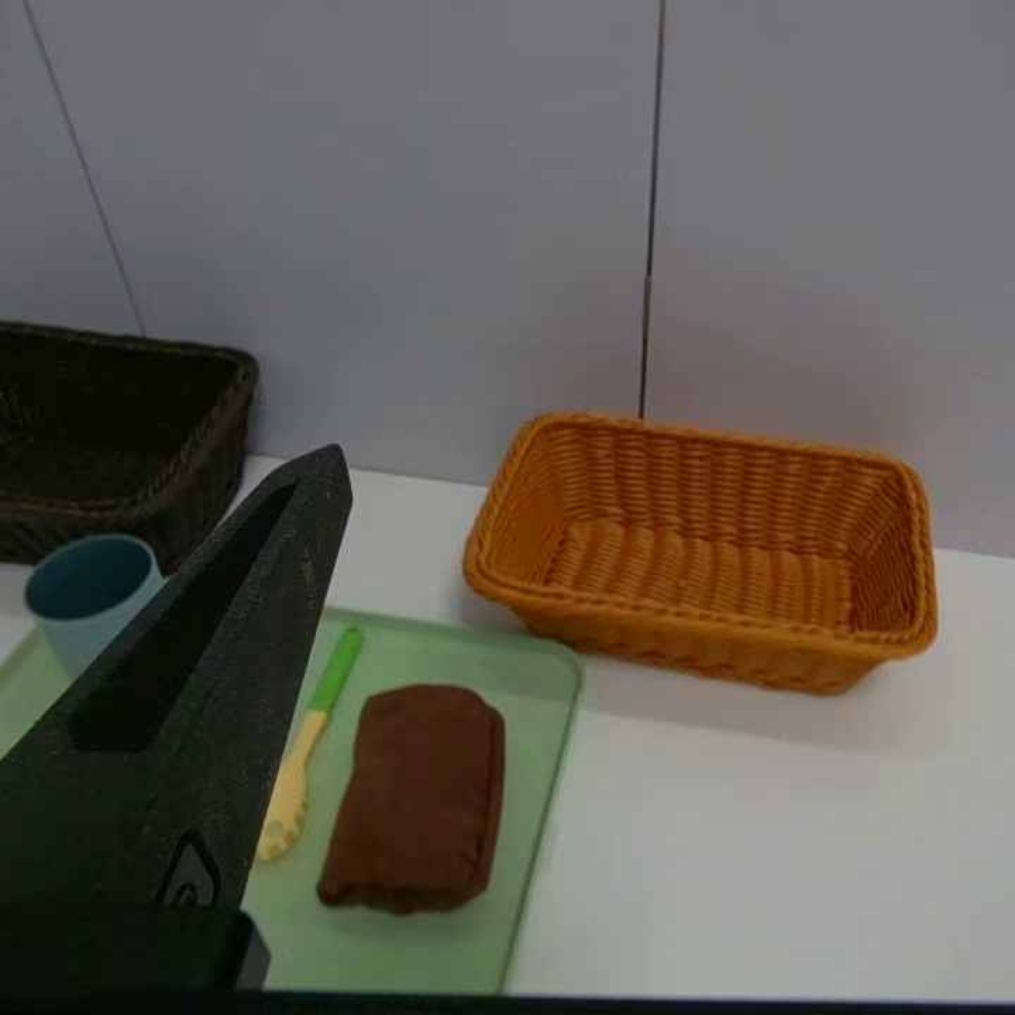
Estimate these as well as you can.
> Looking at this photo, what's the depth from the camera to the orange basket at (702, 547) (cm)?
approx. 69.6 cm
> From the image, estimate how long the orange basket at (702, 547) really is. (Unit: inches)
approx. 11.6 in
